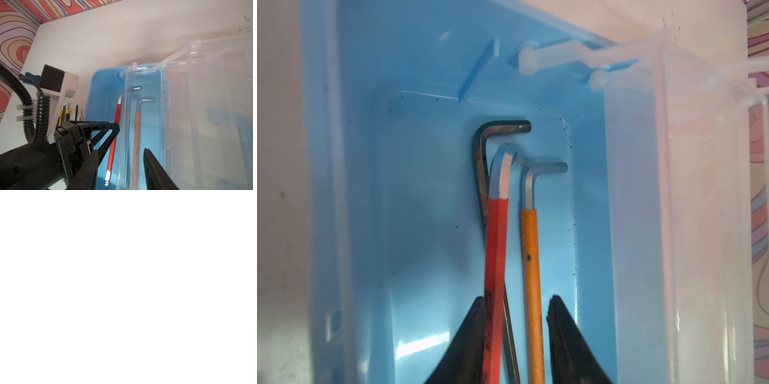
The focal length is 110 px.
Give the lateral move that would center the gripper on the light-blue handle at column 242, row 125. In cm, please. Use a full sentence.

The left/right gap between the gripper fingers and the light-blue handle at column 242, row 125 measures 21.4 cm to the right.

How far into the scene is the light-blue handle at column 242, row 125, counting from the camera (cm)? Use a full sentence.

The light-blue handle at column 242, row 125 sits 18.2 cm from the camera.

